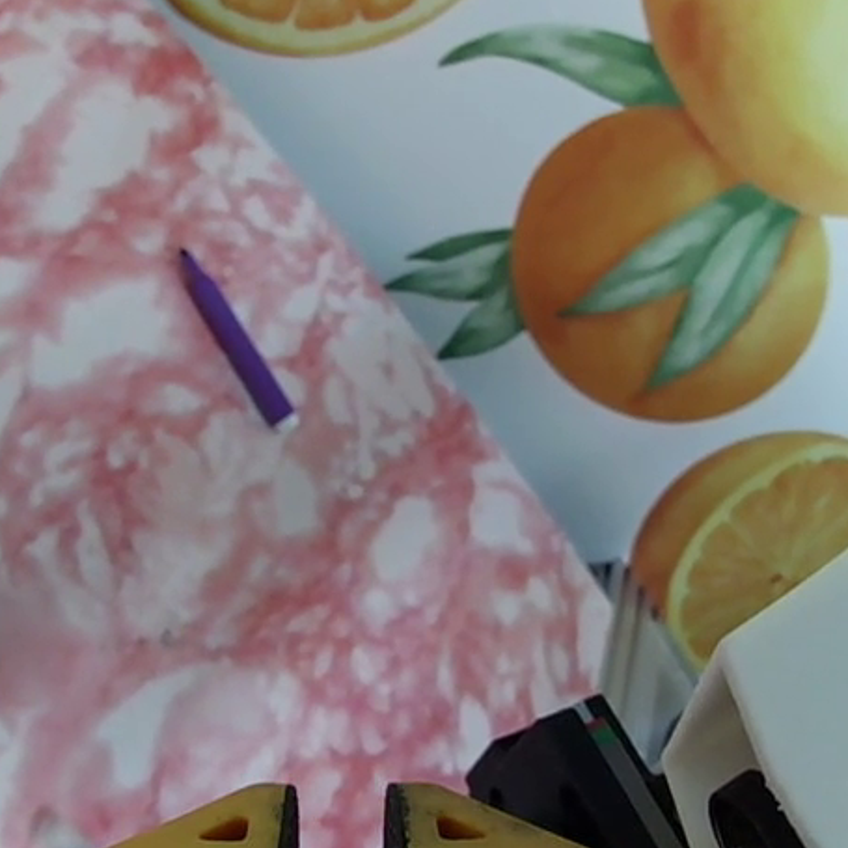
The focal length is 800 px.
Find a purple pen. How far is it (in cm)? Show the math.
Location: (222, 323)
Endpoints: (179, 254), (288, 427)
Span in the image = √((288 − 179)² + (427 − 254)²) = 204 px
Real span ≈ 11.9 cm
Distance from the camera = focal length × real span / span in the image = 800 × 11.9 / 204 = 46.7 cm
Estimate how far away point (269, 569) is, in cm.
39.8
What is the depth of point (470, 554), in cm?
53.4
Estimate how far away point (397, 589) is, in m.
0.463
